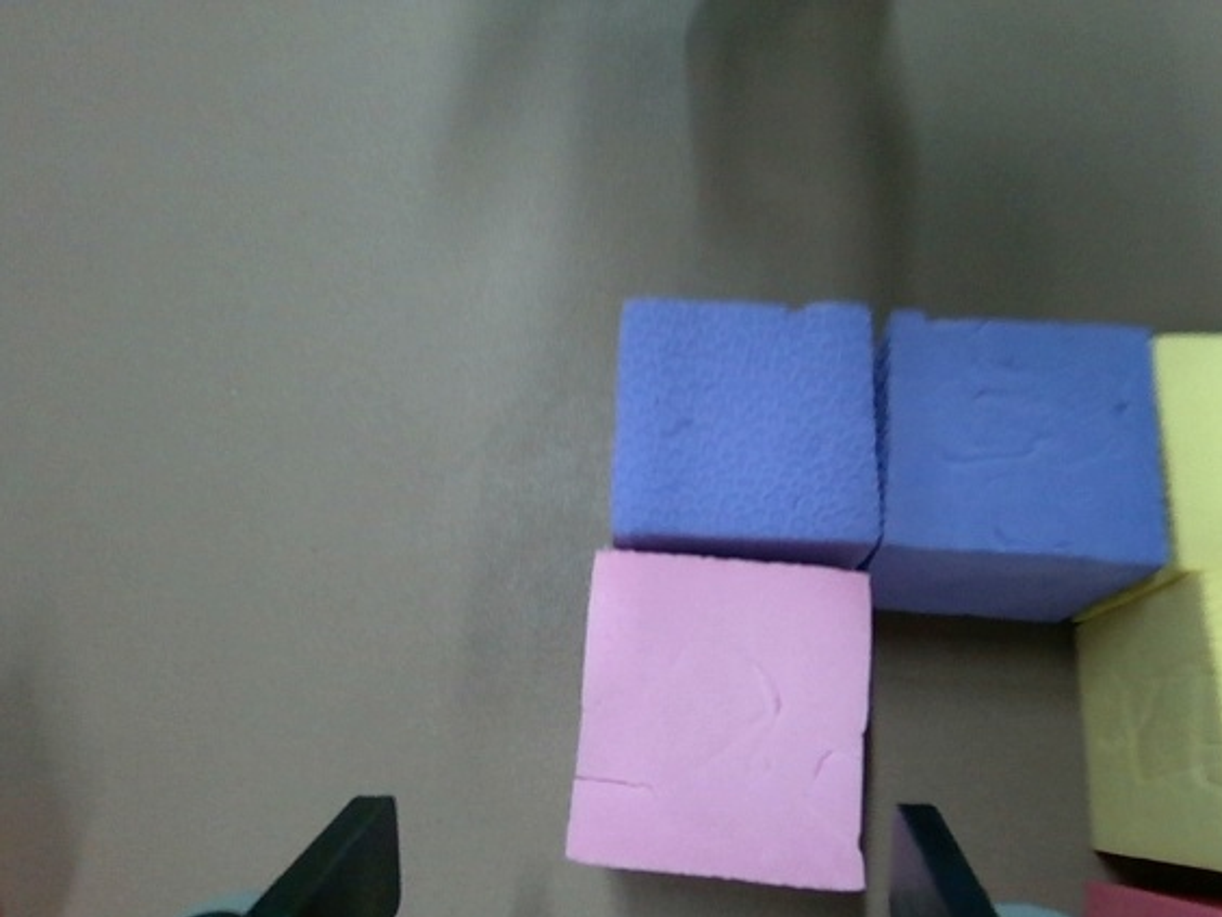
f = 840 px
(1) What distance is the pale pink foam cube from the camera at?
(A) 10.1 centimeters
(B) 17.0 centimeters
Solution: (B) 17.0 centimeters
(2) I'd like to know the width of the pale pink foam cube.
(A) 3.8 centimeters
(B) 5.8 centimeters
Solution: (B) 5.8 centimeters
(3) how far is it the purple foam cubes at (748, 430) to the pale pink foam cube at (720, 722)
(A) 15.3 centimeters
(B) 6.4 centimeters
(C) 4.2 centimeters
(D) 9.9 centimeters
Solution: (B) 6.4 centimeters
